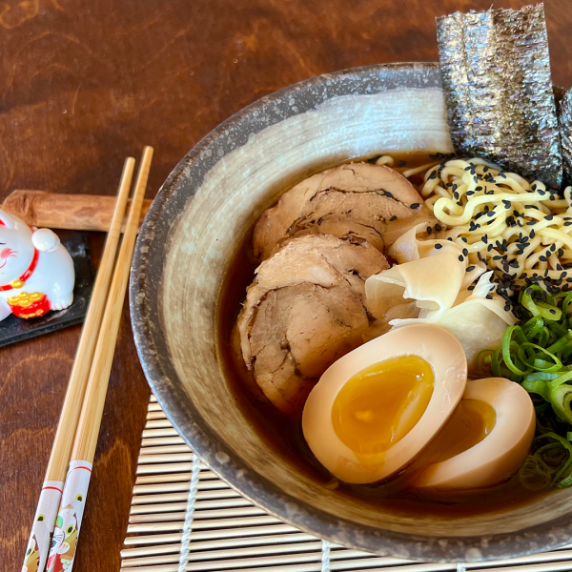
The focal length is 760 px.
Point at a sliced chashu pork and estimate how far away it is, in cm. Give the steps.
Position in the image: (306, 313)
Opposite edges: (264, 393), (344, 240)
Apparent size = sqrt((344 - 264)^2 + (393 - 240)^2) = 173 px
Real size: about 6.2 cm
Distance = focal length * real size / apparent size = 760 * 6.2 / 173 = 27.2 cm
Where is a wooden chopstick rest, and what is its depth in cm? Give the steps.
Position in the image: (65, 211)
Opposite edges: (2, 205), (145, 214)
Apparent size = sqrt((145 - 2)^2 + (214 - 205)^2) = 143 px
Real size: about 5.9 cm
Distance = focal length * real size / apparent size = 760 * 5.9 / 143 = 31.4 cm
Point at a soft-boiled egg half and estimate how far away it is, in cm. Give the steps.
Position in the image: (384, 402)
Opposite edges: (319, 459), (455, 339)
Apparent size = sqrt((455 - 319)^2 + (459 - 339)^2) = 181 px
Real size: about 5.9 cm
Distance = focal length * real size / apparent size = 760 * 5.9 / 181 = 24.8 cm
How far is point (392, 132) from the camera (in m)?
0.307
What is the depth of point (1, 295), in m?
0.284
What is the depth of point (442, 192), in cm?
30.6
